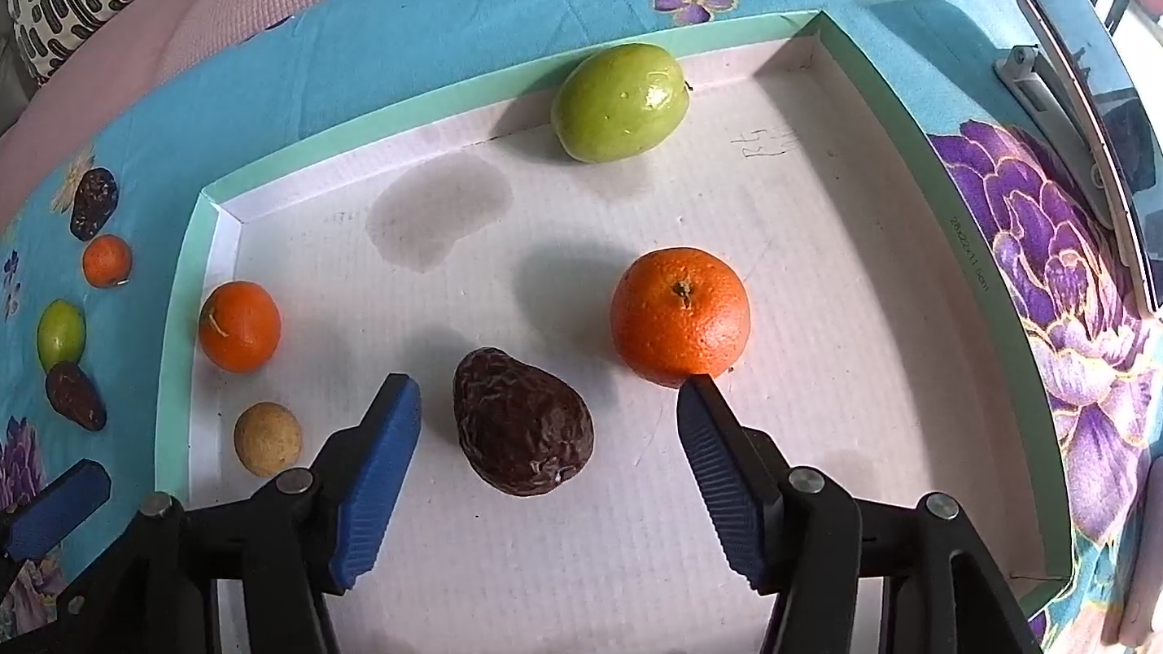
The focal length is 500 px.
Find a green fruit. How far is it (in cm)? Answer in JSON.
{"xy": [622, 101], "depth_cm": 15.6}
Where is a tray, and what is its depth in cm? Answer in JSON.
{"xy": [586, 615], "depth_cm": 11.6}
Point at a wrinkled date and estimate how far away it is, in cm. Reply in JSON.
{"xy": [522, 425], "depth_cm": 11.7}
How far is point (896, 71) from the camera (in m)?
0.176
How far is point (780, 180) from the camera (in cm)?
16.6
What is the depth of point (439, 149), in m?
0.204
